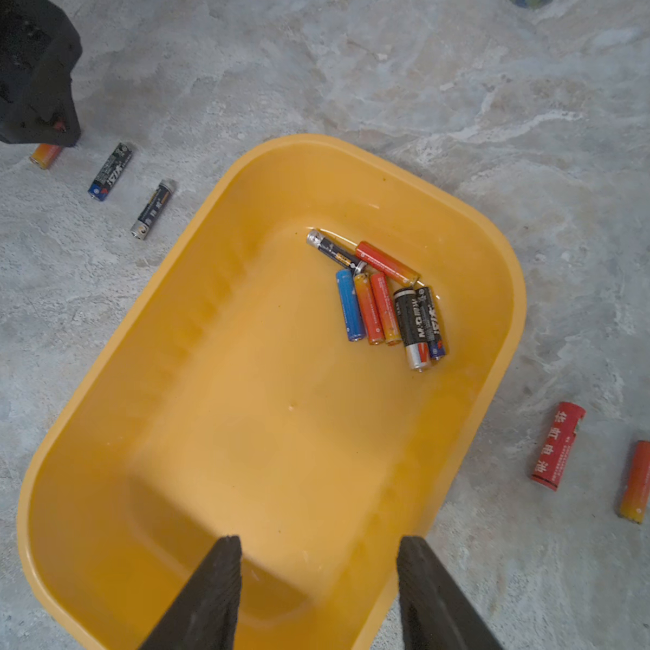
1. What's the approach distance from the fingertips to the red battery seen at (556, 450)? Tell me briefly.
About 0.100 metres.
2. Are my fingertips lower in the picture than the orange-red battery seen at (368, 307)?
Yes.
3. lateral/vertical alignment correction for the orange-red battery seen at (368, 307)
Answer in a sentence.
Shift 0.030 metres to the right and 0.003 metres up.
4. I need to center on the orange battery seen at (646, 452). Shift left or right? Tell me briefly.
Right!
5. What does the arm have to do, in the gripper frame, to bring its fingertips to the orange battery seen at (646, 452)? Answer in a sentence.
In the end effector's own frame, reaching the orange battery seen at (646, 452) takes a move of 0.188 metres to the right, 0.057 metres down and 0.100 metres forward.
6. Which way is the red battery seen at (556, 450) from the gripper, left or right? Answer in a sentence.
The answer is right.
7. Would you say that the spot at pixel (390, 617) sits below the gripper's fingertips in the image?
Yes.
